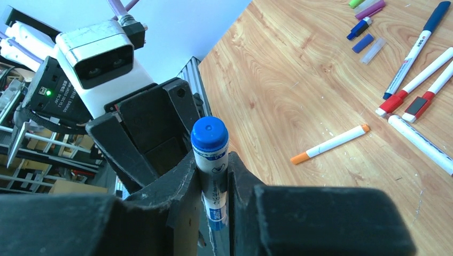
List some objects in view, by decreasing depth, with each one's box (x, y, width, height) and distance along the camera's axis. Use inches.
- cardboard box: [22, 159, 27, 12], 154.8 in
- cardboard box: [27, 129, 25, 21], 150.6 in
- blue marker cap: [347, 17, 25, 24], 14.4 in
- blue marker cap: [352, 34, 22, 19], 13.9 in
- clear plastic cap: [361, 38, 25, 27], 13.3 in
- orange and white marker: [291, 124, 79, 41], 12.4 in
- blue marker cap: [423, 1, 28, 32], 11.7 in
- red and white marker: [376, 47, 77, 71], 11.5 in
- red and white marker: [402, 62, 51, 61], 10.6 in
- blue marker cap: [191, 116, 38, 36], 3.5 in

